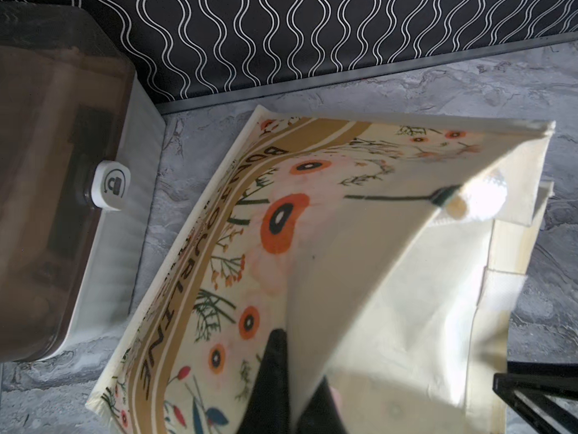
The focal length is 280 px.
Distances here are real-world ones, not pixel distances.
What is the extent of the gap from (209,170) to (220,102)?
5.04 inches

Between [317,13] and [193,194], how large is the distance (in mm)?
326

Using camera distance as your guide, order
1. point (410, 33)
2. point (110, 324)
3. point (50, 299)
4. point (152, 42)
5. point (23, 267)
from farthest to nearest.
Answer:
point (410, 33)
point (152, 42)
point (110, 324)
point (50, 299)
point (23, 267)

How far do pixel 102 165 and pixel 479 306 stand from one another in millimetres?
384

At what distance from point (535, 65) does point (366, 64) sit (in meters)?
0.324

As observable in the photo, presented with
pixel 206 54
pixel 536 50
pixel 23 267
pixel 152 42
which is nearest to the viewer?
pixel 23 267

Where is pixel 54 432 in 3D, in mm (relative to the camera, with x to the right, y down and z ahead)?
(-300, 257, 388)

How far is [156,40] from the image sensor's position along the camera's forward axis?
1.298 ft

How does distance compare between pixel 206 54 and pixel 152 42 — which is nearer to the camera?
pixel 152 42

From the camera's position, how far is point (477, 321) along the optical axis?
0.243m

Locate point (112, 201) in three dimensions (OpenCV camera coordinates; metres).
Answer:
(-0.195, -0.017, 0.312)

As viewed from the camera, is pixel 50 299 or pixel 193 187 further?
pixel 193 187

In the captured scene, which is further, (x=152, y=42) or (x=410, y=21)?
(x=410, y=21)

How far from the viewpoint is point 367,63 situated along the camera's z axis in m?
0.516

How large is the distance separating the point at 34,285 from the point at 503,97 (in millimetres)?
713

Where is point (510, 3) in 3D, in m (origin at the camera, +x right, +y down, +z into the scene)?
(0.389, -0.349, 0.448)

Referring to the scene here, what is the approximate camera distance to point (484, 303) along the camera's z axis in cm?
23.9

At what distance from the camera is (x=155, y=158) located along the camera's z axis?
1.450ft

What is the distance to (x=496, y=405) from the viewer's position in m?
0.252

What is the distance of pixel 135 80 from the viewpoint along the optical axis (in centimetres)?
35.9

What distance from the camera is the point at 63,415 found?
1.286 feet

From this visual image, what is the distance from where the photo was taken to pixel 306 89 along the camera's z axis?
496 millimetres

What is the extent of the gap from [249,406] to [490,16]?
2.169 ft
